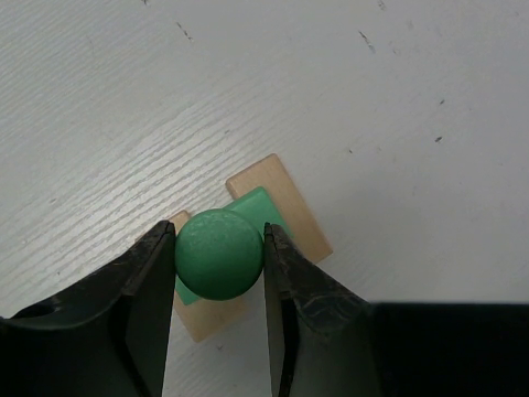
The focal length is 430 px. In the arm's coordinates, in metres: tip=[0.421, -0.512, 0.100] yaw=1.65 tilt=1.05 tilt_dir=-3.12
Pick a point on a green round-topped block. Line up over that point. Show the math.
Green round-topped block: at (219, 255)
Going straight down, the gripper lands at: (220, 233)
Offset right in the picture ≈ -0.001 m
Offset up in the picture ≈ -0.007 m
Picture right, in the arm's axes = (cos(yaw), sin(yaw)) = (cos(1.65), sin(1.65)) = (-0.079, 0.997)
Picture up, in the arm's axes = (-sin(yaw), cos(yaw)) = (-0.997, -0.079)
Move = offset right × picture right + offset up × picture up = -0.001 × (-0.079, 0.997) + (-0.007) × (-0.997, -0.079) = (0.007, 0.000) m
Target = tip + move = (0.421, -0.512) + (0.007, 0.000) = (0.428, -0.512) m
Length of the move = √(0.007² + 0.000²) = 0.007 m
Lined up before the move (within 0.02 m)? 0.007 < 0.02, so yes
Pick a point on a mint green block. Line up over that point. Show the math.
Mint green block: at (266, 210)
Going straight down, the gripper lands at: (220, 233)
Offset right in the picture ≈ 0.024 m
Offset up in the picture ≈ 0.014 m
Picture right, in the arm's axes = (cos(yaw), sin(yaw)) = (cos(1.65), sin(1.65)) = (-0.079, 0.997)
Picture up, in the arm's axes = (-sin(yaw), cos(yaw)) = (-0.997, -0.079)
Move = offset right × picture right + offset up × picture up = 0.024 × (-0.079, 0.997) + 0.014 × (-0.997, -0.079) = (-0.016, 0.023) m
Target = tip + move = (0.421, -0.512) + (-0.016, 0.023) = (0.405, -0.489) m
Length of the move = √((-0.016)² + 0.023²) = 0.028 m
Lined up before the move (within 0.02 m)? 0.028 ≥ 0.02, so no
